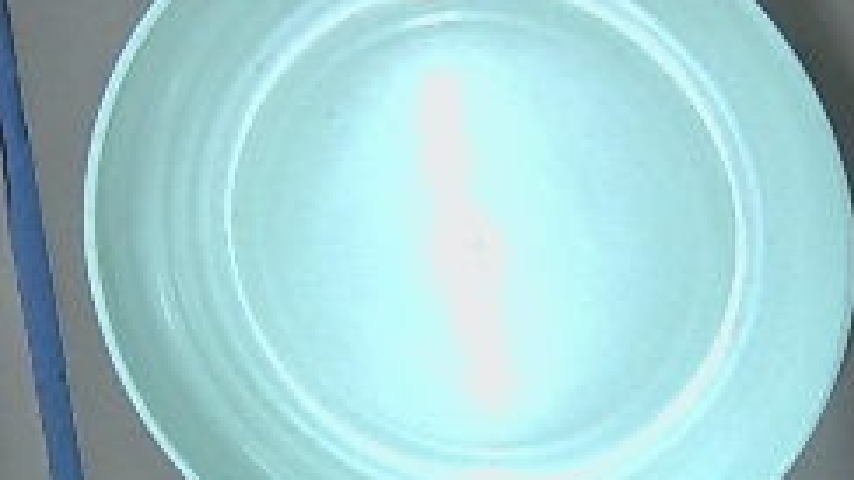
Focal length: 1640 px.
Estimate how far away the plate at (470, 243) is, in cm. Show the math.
Actual size: about 19.6 cm
Opposite edges: (82, 238), (852, 238)
Size in pixels = 852 - 82 = 770 px
Distance = focal length * actual size / size in pixels = 1640 * 19.6 / 770 = 41.7 cm
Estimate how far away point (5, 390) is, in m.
0.467
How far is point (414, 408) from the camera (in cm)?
44.7
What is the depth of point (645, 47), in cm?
40.1
